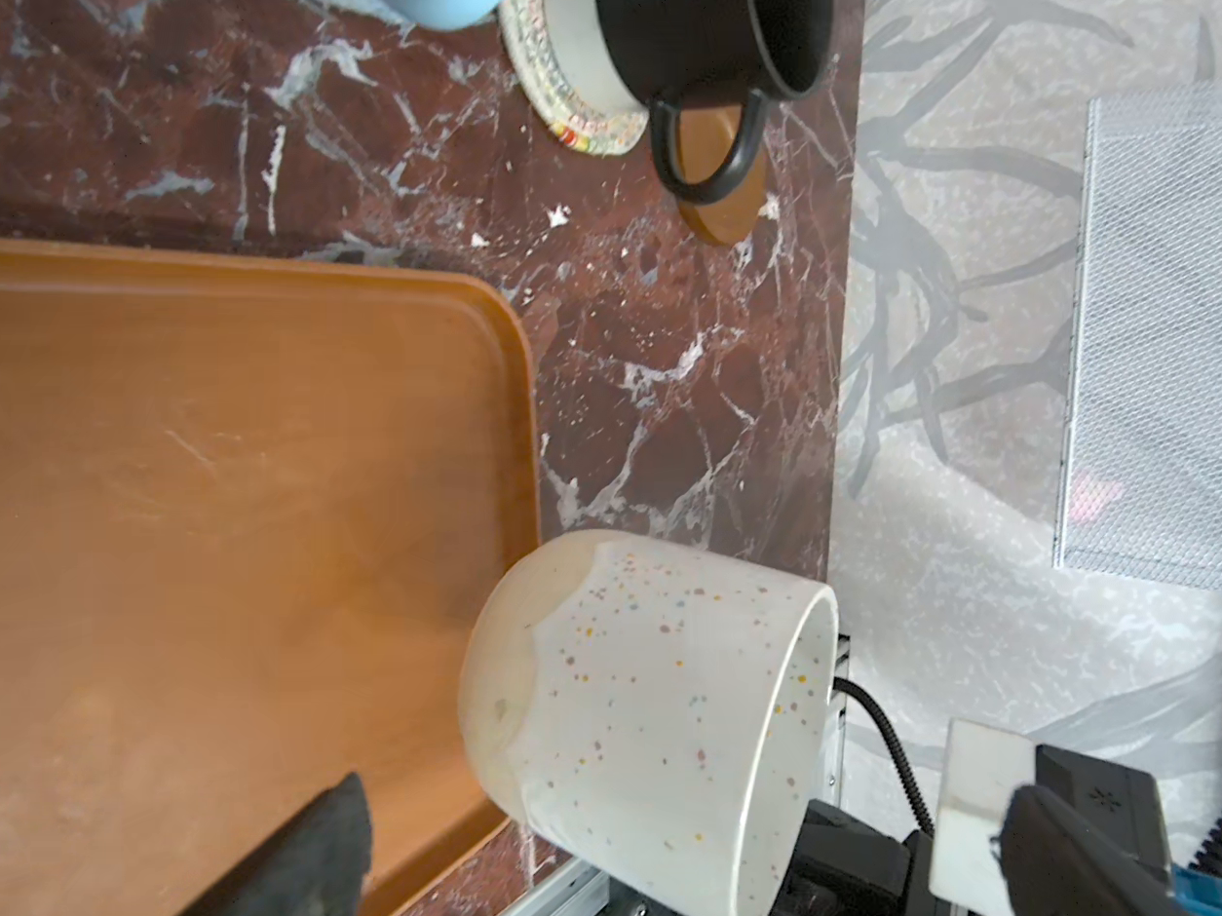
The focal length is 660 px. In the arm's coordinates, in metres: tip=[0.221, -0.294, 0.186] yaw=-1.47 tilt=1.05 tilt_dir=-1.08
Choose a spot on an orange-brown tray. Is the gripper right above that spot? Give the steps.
Orange-brown tray: pixel (142, 497)
Where the gripper would land: (149, 602)
Error right in the image ≈ 0.001 m
Error up in the image ≈ 0.027 m
Image right, in the arm's axes = (cos(yaw), sin(yaw)) = (cos(-1.47), sin(-1.47)) = (0.101, -0.995)
Image up, in the arm's axes = (-sin(yaw), cos(yaw)) = (0.995, 0.101)
Move = error right * image right + error up * image up = 0.001 * (0.101, -0.995) + 0.027 * (0.995, 0.101) = (0.027, 0.002) m
Goal = tip + move = (0.221, -0.294) + (0.027, 0.002) = (0.248, -0.292) m
Distance to move = sqrt(0.027^2 + 0.002^2) = 0.027 m
Lined up (within 0.02 m)? 0.027 >= 0.02, so no
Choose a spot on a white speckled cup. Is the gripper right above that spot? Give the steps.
White speckled cup: pixel (649, 664)
Where the gripper would land: (149, 602)
Error right in the image ≈ 0.058 m
Error up in the image ≈ -0.010 m
Image right, in the arm's axes = (cos(yaw), sin(yaw)) = (cos(-1.47), sin(-1.47)) = (0.101, -0.995)
Image up, in the arm's axes = (-sin(yaw), cos(yaw)) = (0.995, 0.101)
Move = error right * image right + error up * image up = 0.058 * (0.101, -0.995) + (-0.010) * (0.995, 0.101) = (-0.004, -0.059) m
Goal = tip + move = (0.221, -0.294) + (-0.004, -0.059) = (0.217, -0.353) m
Distance to move = sqrt((-0.004)^2 + (-0.059)^2) = 0.059 m
Lined up (within 0.02 m)? 0.059 >= 0.02, so no
